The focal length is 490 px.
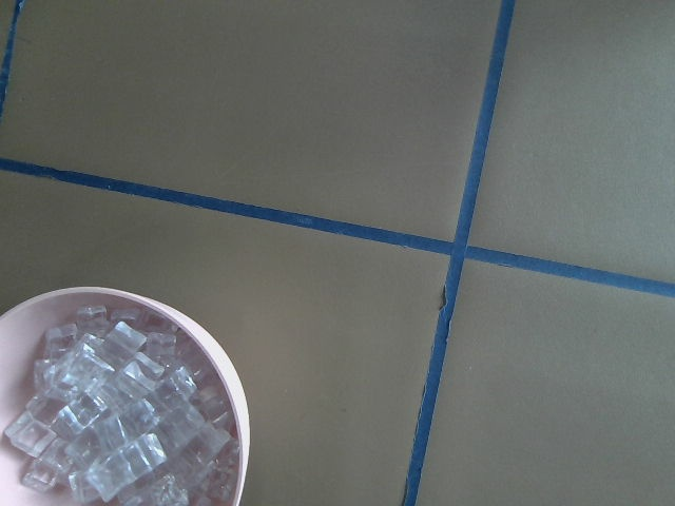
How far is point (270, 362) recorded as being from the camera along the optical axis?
1.273 feet

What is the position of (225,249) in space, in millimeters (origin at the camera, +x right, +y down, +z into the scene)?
(-92, -2, 394)

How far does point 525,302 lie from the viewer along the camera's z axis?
0.369 m

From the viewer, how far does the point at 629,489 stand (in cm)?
35.9

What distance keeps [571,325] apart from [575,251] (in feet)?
0.182

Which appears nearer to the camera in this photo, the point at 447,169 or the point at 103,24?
the point at 447,169

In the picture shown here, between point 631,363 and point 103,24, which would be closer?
point 631,363

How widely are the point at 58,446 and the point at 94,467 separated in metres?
0.038

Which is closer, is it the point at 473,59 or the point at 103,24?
the point at 473,59

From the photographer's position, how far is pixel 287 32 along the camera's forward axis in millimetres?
393

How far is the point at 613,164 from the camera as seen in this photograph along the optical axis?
365mm

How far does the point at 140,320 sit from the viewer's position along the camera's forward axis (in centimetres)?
35.0

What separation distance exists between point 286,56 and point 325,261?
169 millimetres

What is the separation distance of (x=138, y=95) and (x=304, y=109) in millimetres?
140

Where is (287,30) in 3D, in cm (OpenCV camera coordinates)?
(-4.1, -17.9, 39.3)

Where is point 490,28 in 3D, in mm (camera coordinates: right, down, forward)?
(118, -172, 377)

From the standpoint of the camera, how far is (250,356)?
1.279ft

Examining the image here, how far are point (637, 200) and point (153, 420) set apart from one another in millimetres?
380

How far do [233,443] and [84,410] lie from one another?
10.5cm

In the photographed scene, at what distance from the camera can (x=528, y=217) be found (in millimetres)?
371

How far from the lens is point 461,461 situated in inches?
14.62
